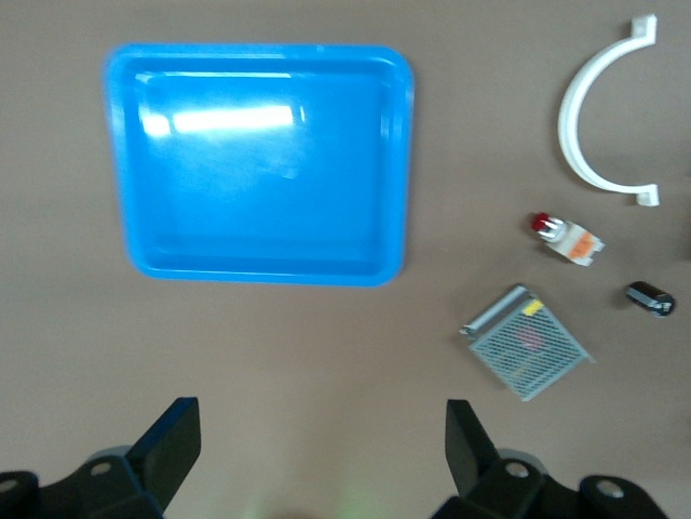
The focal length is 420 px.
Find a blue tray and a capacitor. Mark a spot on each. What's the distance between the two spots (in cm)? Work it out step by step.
Blue tray: at (262, 154), depth ~ 49.6 cm
Capacitor: at (653, 300), depth ~ 48.3 cm
Offset in the image plane ~ 48.9 cm
Depth offset = 49.6 - 48.3 = 1.3 cm
Straight-line distance = sqrt(offset in the image plane**2 + depth offset**2) = sqrt(48.9**2 + 1.3**2) = 48.9 cm
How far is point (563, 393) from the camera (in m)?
0.576
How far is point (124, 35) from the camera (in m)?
0.466
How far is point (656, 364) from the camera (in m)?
0.559
